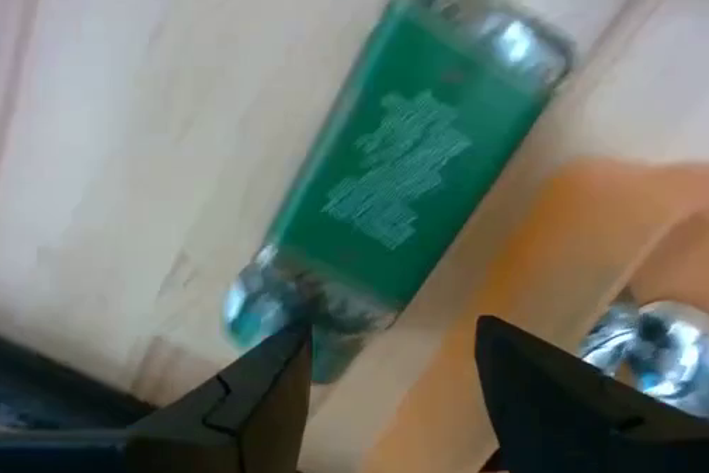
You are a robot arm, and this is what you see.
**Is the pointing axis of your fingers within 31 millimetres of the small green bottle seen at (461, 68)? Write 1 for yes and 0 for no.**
0

